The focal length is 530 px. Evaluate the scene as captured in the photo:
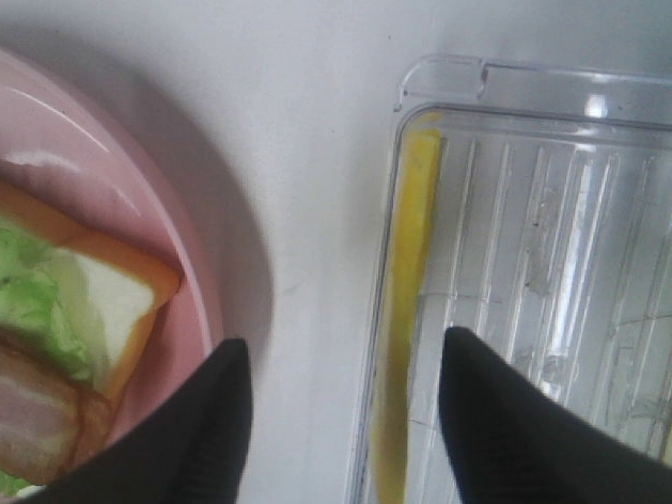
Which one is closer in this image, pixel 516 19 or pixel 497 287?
pixel 516 19

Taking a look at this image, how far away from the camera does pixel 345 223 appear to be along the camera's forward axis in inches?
7.43

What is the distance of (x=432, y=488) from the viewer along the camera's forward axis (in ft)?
0.692

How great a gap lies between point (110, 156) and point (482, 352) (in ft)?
0.453

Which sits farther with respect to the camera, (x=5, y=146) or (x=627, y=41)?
(x=5, y=146)

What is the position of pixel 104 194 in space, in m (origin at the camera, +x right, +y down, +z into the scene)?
(-0.081, -0.020, 0.187)

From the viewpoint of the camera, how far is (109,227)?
0.191 m

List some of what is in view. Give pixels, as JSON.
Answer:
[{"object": "cheese", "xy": [405, 316]}]

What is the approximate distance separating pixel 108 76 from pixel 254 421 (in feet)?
0.454

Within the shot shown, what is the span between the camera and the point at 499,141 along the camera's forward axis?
176mm

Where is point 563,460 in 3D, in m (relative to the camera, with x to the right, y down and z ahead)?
(0.029, 0.027, 0.071)

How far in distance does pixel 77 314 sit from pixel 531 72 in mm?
166

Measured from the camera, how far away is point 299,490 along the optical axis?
0.218m

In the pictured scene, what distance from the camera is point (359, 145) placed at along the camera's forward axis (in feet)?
0.594

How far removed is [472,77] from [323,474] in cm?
15.8

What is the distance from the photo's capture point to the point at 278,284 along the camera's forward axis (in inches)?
7.77

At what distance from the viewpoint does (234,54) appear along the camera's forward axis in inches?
6.99
